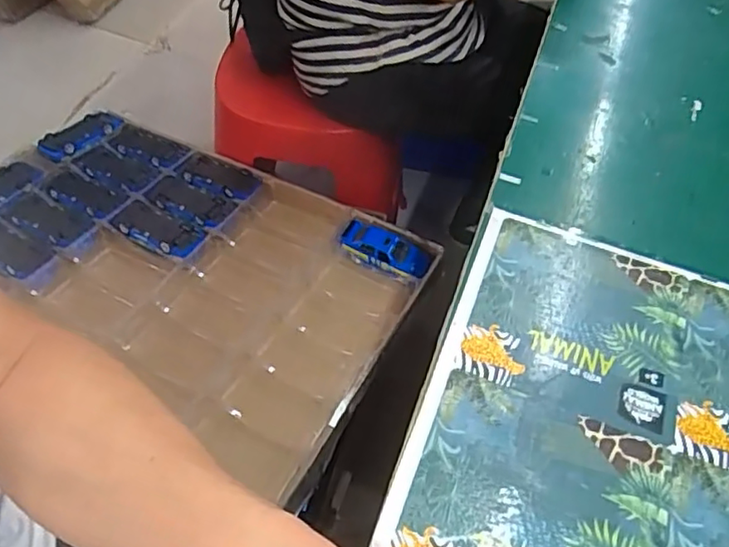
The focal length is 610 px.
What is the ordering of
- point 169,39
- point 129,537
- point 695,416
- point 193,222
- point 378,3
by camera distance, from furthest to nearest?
point 169,39 → point 193,222 → point 378,3 → point 695,416 → point 129,537

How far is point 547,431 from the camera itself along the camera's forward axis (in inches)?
14.99

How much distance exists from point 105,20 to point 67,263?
1294mm

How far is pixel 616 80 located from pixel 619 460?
38.6 cm

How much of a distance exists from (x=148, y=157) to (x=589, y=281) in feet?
2.536

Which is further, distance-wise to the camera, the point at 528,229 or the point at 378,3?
the point at 378,3

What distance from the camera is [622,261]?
1.495ft

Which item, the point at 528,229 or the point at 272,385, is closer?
the point at 528,229

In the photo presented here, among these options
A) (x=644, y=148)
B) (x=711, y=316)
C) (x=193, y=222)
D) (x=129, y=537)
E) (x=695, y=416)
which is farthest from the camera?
(x=193, y=222)

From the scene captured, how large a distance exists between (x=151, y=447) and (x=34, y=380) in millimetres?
72

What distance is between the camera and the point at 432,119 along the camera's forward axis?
33.45 inches

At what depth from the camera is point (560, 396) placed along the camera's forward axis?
39.4 cm

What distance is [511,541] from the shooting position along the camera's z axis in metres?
0.343

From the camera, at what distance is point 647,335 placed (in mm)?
423

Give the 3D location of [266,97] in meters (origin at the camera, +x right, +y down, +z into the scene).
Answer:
(-0.147, -0.265, 0.914)

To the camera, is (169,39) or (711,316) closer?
(711,316)

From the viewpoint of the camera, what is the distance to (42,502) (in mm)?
316

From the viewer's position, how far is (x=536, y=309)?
430 mm

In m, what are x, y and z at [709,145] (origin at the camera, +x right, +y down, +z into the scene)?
(0.314, -0.116, 0.540)

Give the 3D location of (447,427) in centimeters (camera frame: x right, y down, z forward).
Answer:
(5.2, 9.5, 37.9)

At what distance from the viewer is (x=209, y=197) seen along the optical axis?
0.933 metres

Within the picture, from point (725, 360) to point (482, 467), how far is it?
191 mm

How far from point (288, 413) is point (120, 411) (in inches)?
16.46
